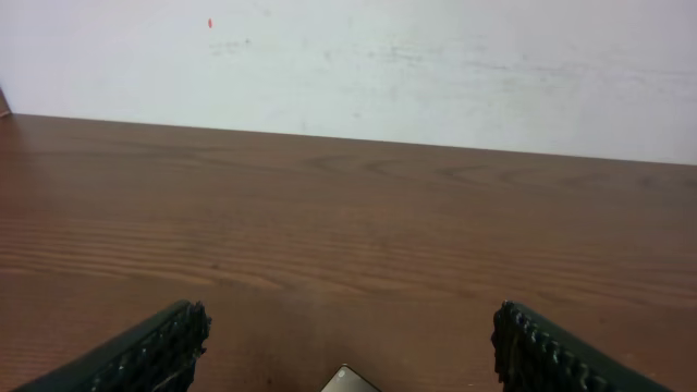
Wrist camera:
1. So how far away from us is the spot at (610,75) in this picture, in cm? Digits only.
56.6
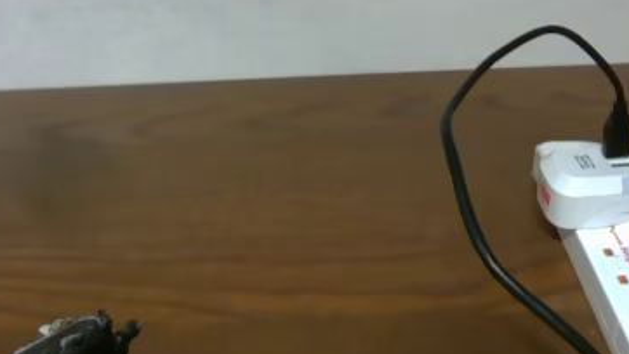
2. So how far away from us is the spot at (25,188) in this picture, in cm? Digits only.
48.5
